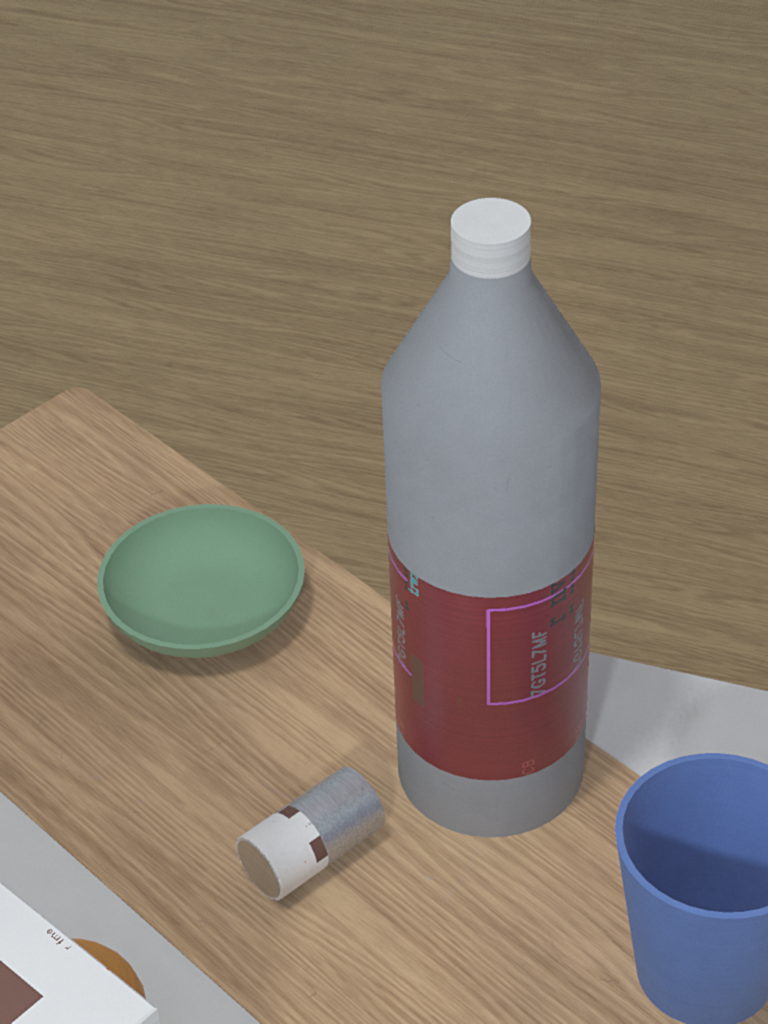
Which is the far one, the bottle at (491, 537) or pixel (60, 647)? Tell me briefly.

Probably pixel (60, 647).

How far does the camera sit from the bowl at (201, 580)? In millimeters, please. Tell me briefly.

1119 mm, roughly.

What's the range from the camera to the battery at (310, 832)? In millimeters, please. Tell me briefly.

Its depth is about 961 mm.

